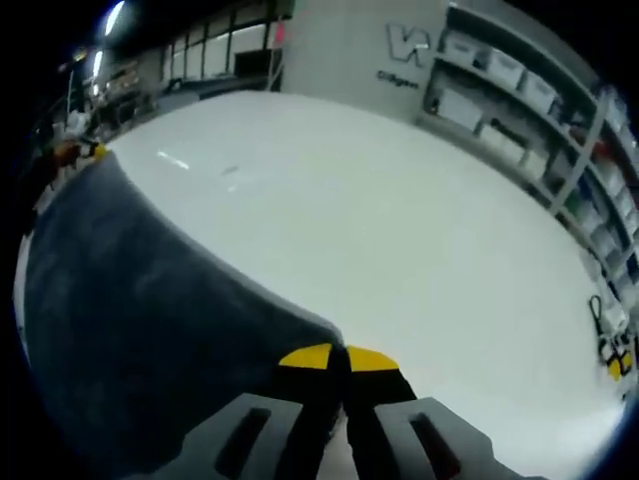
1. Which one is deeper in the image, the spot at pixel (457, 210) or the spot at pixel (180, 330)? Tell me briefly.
The spot at pixel (457, 210).
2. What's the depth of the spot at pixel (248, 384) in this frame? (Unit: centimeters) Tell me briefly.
It's about 9.1cm away.
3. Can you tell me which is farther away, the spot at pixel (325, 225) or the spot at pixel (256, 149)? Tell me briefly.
The more distant is the spot at pixel (256, 149).
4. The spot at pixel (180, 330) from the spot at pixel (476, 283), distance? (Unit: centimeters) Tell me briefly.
About 25.4cm apart.
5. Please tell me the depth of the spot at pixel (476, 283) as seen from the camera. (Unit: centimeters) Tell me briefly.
17.7cm from the camera.
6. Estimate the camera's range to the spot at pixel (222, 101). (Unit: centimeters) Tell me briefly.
That's 56.9cm.
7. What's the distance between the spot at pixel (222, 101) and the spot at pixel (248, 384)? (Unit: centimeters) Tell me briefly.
About 87.0cm apart.
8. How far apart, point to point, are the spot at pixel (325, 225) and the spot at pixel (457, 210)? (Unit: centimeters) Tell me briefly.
I'd say 19.8cm.
